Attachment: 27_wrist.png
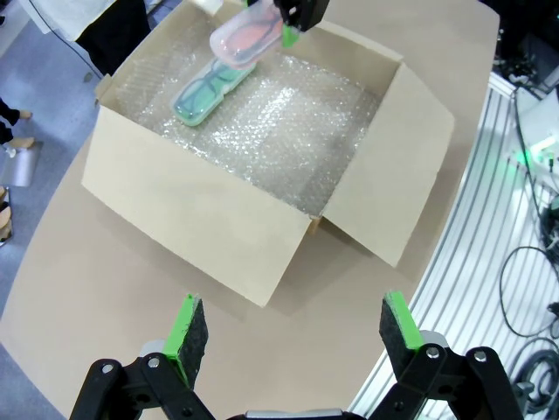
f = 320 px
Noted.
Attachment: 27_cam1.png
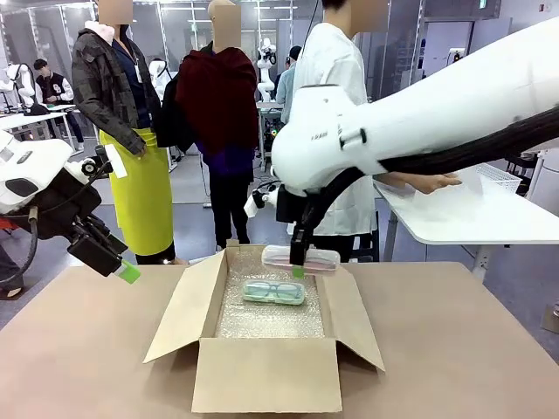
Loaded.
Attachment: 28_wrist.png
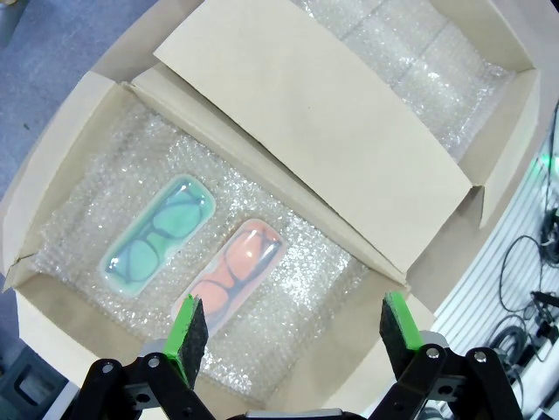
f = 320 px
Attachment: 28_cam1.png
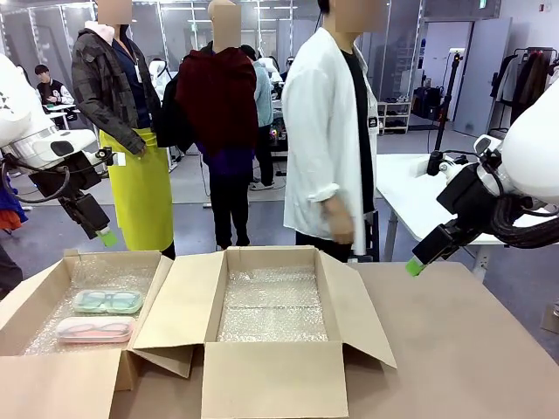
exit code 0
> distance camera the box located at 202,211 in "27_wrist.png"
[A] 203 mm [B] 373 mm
B
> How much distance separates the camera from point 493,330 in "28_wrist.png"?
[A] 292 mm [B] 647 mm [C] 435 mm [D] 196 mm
B
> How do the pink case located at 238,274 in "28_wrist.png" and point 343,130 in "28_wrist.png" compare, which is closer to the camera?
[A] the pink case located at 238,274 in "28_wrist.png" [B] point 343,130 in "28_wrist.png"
B
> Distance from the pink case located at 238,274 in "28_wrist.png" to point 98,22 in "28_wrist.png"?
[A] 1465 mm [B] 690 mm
A
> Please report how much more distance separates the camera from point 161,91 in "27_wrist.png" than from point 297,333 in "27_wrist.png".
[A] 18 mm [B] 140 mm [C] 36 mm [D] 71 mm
D
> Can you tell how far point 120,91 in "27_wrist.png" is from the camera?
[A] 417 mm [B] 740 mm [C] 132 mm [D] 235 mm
A
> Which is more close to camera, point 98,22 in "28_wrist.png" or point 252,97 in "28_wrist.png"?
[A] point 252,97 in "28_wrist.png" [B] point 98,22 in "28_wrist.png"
A
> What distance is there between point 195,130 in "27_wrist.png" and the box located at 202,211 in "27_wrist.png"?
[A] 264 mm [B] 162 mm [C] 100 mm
B
